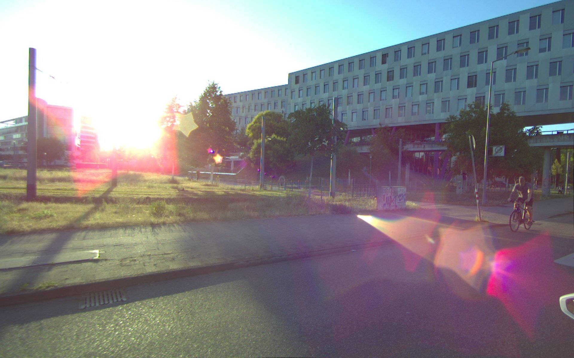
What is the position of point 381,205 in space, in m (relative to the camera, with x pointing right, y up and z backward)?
(4.05, -1.00, -12.87)

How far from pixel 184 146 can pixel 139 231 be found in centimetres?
2497

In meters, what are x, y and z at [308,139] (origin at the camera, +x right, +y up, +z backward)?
(0.92, 1.97, -14.28)

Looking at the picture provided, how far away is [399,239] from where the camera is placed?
7553 mm

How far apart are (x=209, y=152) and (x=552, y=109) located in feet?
167

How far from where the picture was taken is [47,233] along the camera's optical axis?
590cm

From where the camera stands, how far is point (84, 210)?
919 centimetres

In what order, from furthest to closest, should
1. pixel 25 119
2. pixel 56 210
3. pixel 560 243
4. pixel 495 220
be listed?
pixel 25 119
pixel 495 220
pixel 56 210
pixel 560 243

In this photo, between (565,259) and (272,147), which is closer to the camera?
(565,259)

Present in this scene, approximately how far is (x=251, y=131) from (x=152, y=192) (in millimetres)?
47275

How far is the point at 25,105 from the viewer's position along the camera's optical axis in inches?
509

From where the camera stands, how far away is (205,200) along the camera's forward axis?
491 inches

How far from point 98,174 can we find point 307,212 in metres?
28.6

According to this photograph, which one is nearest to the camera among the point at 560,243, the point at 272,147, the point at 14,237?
the point at 14,237

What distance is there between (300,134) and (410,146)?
40.7 metres

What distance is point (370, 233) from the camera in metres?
7.55

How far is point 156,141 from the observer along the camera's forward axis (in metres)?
33.6

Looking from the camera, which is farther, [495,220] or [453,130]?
[453,130]

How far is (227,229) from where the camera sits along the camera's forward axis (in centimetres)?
713

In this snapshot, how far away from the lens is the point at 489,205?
16278 millimetres

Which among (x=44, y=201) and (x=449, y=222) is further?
(x=44, y=201)

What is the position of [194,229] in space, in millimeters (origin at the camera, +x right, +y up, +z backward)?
(-2241, -1110, -6982)

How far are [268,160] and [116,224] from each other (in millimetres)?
37857
